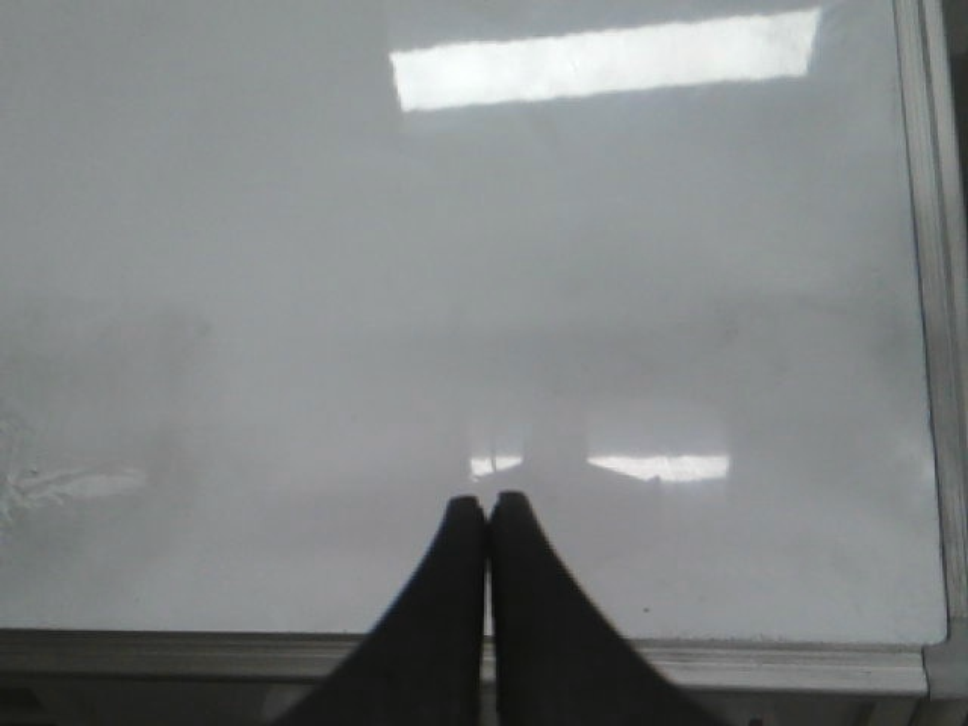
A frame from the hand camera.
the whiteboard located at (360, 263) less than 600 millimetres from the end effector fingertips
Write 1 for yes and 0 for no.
1
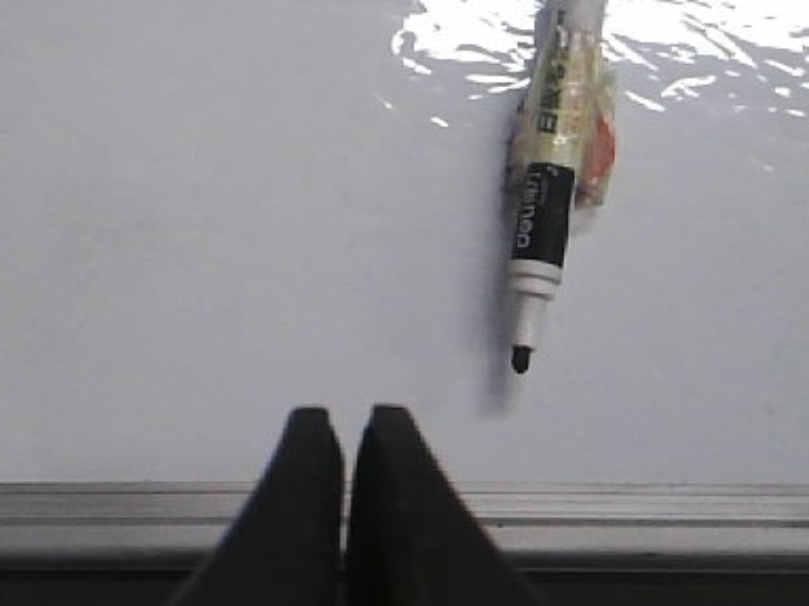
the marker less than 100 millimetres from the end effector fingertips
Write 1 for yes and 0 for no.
0
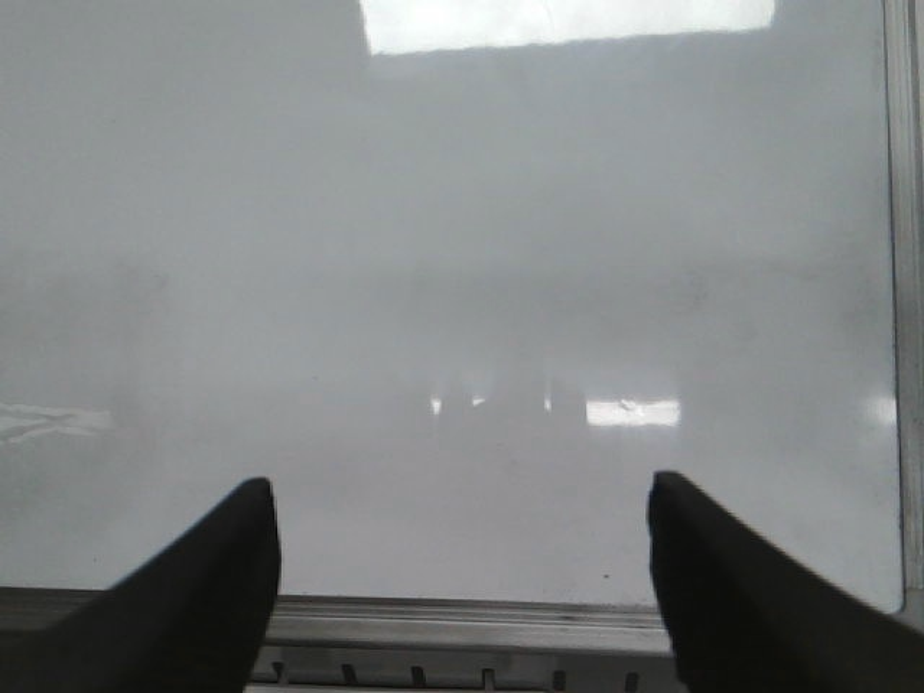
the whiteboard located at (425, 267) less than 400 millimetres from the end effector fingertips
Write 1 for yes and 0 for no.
1
